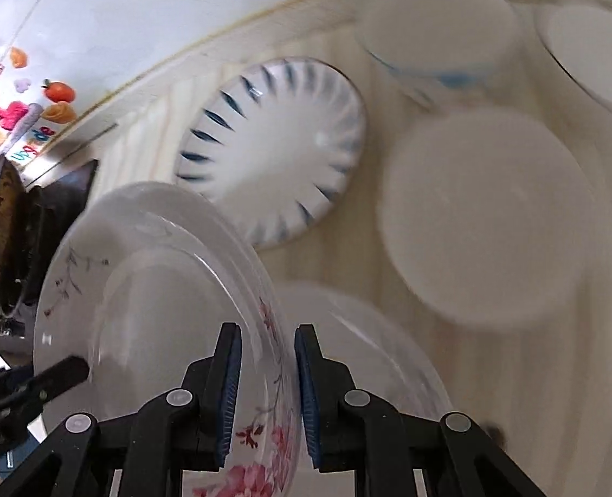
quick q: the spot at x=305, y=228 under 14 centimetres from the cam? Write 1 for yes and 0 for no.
0
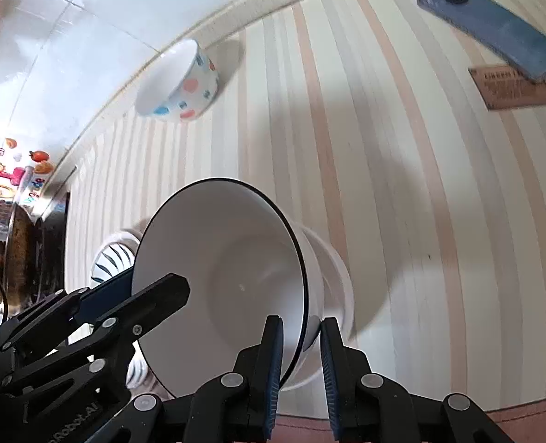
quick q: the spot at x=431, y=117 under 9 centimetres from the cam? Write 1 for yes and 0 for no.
0
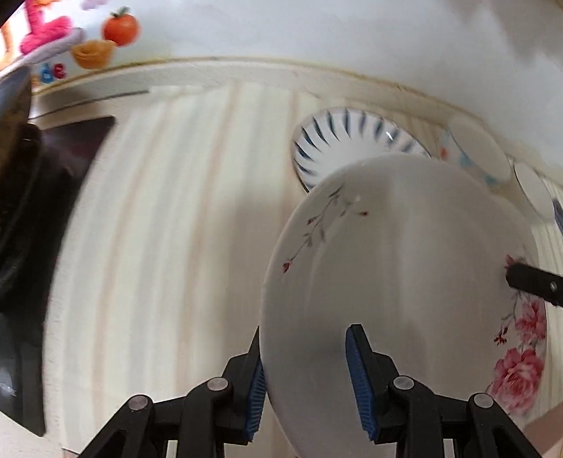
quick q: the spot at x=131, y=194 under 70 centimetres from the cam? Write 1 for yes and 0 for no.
1
